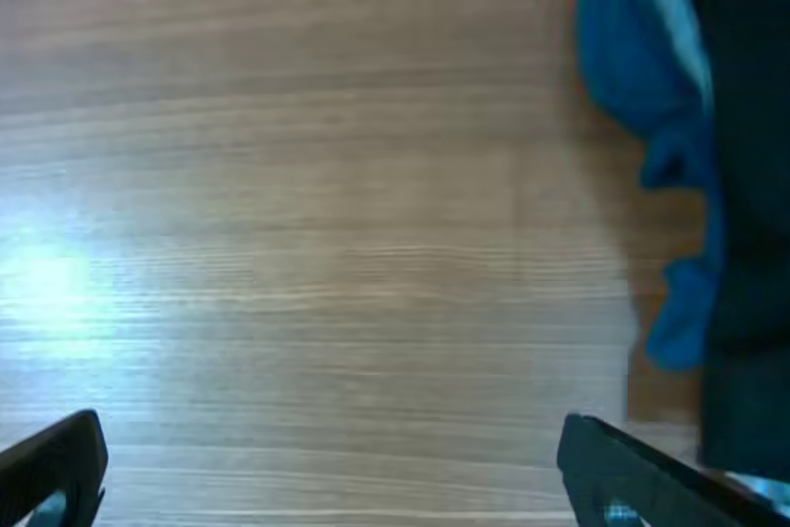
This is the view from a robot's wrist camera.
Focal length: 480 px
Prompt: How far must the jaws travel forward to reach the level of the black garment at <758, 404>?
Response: 10 cm

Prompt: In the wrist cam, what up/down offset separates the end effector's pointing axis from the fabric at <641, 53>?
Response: Up by 7 cm

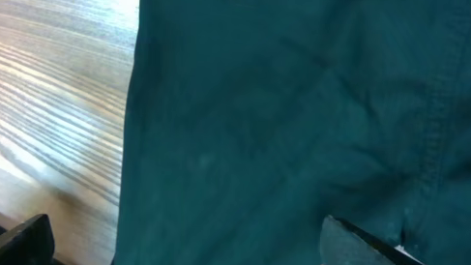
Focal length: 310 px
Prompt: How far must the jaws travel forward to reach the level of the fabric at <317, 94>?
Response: 13 cm

